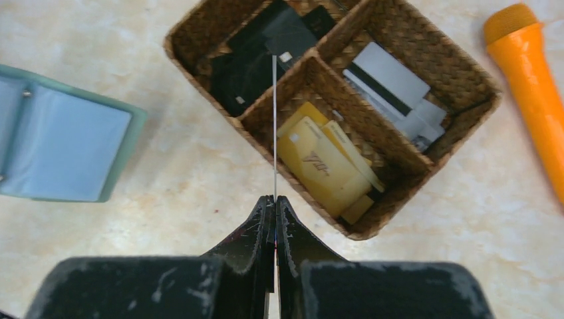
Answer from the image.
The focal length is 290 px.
1. Now determine: the surface at [529, 135] or the surface at [108, 185], which is farther from the camera?
(A) the surface at [108, 185]
(B) the surface at [529, 135]
(B) the surface at [529, 135]
2. i need the depth for the surface at [152, 173]
(A) 33.7 cm
(B) 68.7 cm
(C) 16.6 cm
(A) 33.7 cm
3. which one closer to camera, the surface at [544, 179] or the surface at [19, 83]?
(A) the surface at [544, 179]
(B) the surface at [19, 83]
(B) the surface at [19, 83]
4. Looking at this photo, what's the depth of the surface at [102, 34]?
(A) 17.8 cm
(B) 72.1 cm
(C) 35.8 cm
(D) 8.9 cm
(C) 35.8 cm
